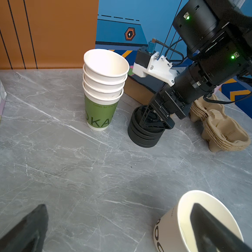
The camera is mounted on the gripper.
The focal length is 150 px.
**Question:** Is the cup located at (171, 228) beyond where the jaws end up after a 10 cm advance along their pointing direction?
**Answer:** no

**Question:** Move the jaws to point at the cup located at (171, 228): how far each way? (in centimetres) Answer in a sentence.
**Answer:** Relative to where the gripper currently aims, the cup located at (171, 228) lies 7 cm to the right and 11 cm down.

